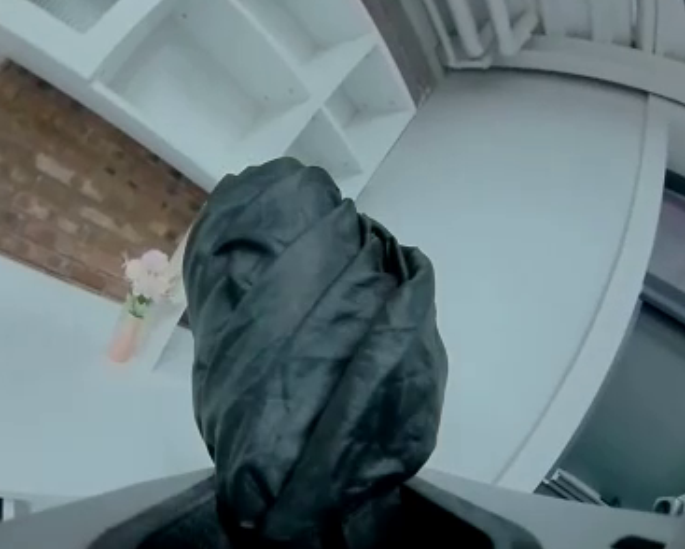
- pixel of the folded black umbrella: [314, 329]
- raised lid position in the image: no raised lid visible
